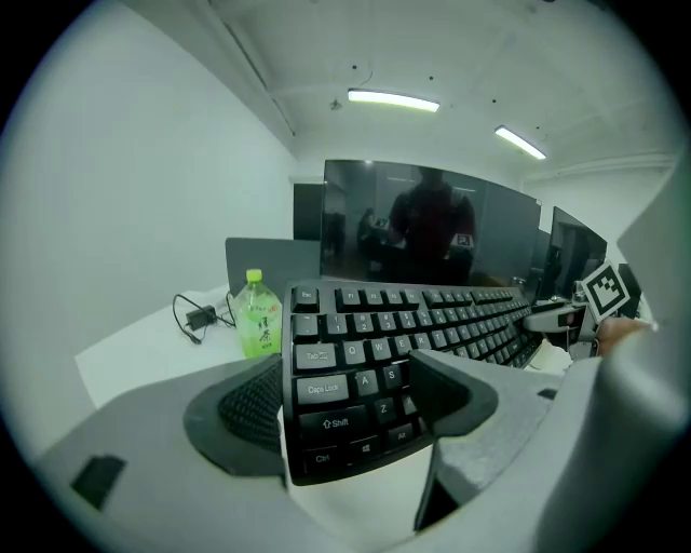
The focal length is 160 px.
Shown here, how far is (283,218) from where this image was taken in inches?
107.46

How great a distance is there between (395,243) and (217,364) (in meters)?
0.50

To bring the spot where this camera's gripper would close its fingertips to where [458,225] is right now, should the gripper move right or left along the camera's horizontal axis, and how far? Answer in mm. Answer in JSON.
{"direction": "right", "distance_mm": 258}

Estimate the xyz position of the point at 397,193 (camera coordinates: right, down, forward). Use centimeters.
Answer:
(11.8, -18.6, 34.1)

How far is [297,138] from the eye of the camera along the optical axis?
2792 mm

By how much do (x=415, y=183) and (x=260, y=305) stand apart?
0.42m

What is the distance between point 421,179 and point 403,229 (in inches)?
4.90

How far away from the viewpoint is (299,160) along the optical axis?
9.614 feet

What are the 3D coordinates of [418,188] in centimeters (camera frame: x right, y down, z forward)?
(16.5, -19.8, 32.9)

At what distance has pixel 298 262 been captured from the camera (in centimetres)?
54.0

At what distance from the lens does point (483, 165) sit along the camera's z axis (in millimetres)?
2553

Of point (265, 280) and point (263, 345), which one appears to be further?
point (265, 280)

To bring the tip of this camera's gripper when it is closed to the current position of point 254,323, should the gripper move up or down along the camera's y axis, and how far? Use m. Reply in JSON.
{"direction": "down", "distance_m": 0.041}

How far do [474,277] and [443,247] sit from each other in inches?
4.87

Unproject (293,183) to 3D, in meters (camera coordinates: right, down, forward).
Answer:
(-1.038, -1.808, 2.869)

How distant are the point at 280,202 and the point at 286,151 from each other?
39.60 inches

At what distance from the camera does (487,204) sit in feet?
1.00

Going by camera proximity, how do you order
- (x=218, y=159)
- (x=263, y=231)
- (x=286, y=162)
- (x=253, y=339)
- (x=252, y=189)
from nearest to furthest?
(x=253, y=339) → (x=218, y=159) → (x=252, y=189) → (x=263, y=231) → (x=286, y=162)

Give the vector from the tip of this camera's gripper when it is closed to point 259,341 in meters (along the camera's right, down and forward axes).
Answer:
(-0.185, 0.084, 0.188)

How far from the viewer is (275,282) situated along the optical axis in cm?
56.5

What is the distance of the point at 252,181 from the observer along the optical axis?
169.4cm

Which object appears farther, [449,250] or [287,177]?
[287,177]

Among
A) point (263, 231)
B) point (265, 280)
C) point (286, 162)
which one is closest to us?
point (265, 280)

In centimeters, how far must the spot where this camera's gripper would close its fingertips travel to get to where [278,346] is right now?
29.4

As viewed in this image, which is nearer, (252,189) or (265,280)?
(265,280)

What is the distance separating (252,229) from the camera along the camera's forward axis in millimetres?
1857

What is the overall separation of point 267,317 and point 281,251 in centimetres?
29.0
